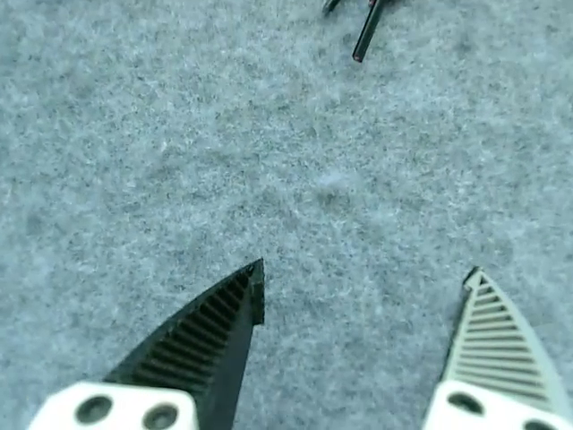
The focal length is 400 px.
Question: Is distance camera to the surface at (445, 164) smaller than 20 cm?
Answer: yes

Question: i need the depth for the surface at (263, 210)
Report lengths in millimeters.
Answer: 139 mm

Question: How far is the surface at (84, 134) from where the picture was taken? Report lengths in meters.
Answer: 0.144 m

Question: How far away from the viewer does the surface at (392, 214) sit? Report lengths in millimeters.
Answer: 137 mm

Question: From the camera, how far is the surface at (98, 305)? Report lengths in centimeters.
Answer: 14.0 cm

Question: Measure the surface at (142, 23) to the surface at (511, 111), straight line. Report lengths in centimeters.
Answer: 13.2 cm

